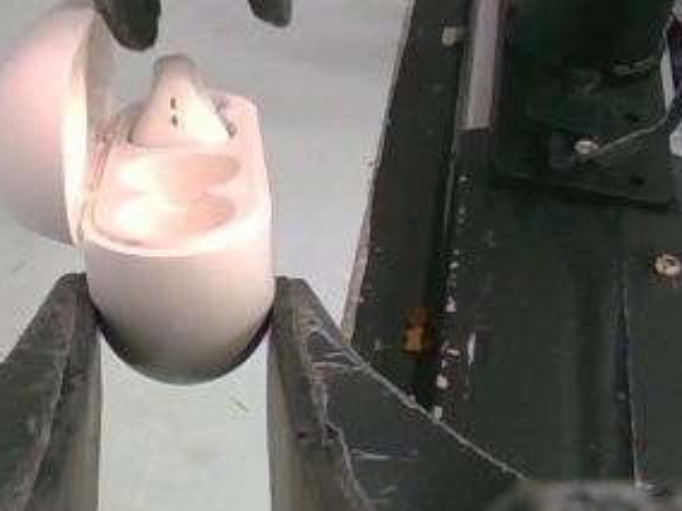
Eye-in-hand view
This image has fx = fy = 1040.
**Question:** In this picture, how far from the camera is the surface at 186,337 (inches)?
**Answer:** Its depth is about 5 inches.

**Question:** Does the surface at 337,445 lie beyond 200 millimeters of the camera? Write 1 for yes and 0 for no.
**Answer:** 0

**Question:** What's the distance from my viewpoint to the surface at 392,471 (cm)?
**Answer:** Its depth is about 8 centimeters.

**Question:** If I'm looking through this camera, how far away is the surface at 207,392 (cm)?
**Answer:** Close to 33 centimeters.

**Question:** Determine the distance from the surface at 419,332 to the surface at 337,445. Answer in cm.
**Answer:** Somewhere around 28 centimeters.

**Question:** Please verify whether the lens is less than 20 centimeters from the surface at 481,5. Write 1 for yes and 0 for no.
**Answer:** 0

